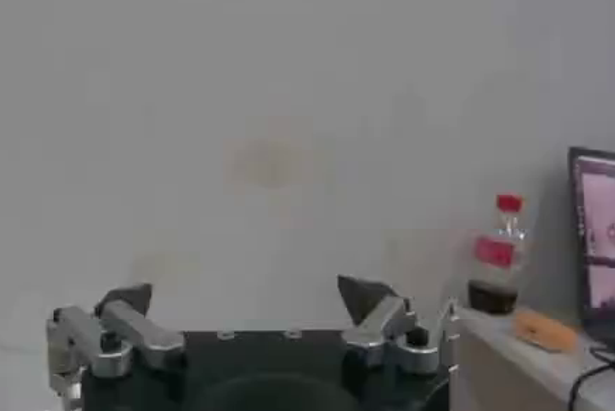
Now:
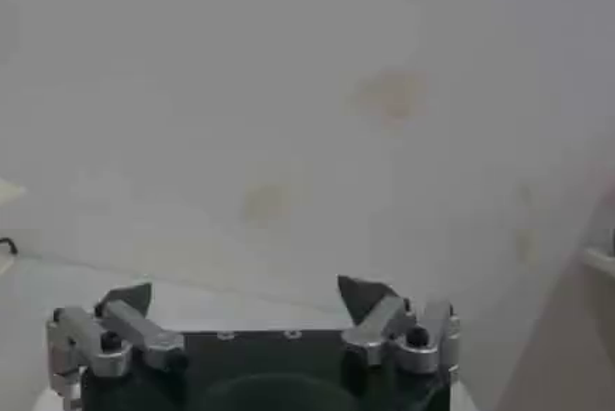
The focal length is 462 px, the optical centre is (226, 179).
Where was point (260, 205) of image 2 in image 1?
[145, 274]
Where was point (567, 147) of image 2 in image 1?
[424, 208]
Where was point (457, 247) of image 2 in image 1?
[335, 306]
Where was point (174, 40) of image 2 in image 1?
[52, 115]
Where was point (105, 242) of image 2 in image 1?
out of view
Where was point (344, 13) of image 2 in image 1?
[216, 90]
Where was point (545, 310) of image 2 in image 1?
hidden
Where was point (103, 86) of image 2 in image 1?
out of view
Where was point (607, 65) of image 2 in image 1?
[450, 135]
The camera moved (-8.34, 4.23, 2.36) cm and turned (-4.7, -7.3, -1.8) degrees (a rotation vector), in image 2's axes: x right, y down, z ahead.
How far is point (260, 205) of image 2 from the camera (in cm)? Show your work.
In image 1: (145, 274)
Lens distortion: small
Corrected for the turn = (145, 274) rotated by (4.7, 7.3, 1.8) degrees = (203, 232)
Disparity in x = 203 - 260 = -57 px
Pixels from centre = 203 - 226 = -23 px
Depth = (focal length * move right - pixels from centre * move ahead) / disparity = (462 * (-8.34) - (-23) * 2.36) / (-57) = (-3853.08 - (-54.28)) / (-57) = -3798.8 / (-57) = 66.6 cm
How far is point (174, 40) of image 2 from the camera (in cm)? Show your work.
In image 1: (52, 115)
Lens distortion: small
Corrected for the turn = (52, 115) rotated by (4.7, 7.3, 1.8) degrees = (117, 75)
Disparity in x = 117 - 174 = -57 px
Pixels from centre = 117 - 226 = -109 px
Depth = (focal length * move right - pixels from centre * move ahead) / disparity = (462 * (-8.34) - (-109) * 2.36) / (-57) = (-3853.08 - (-257.24)) / (-57) = -3595.84 / (-57) = 63.1 cm
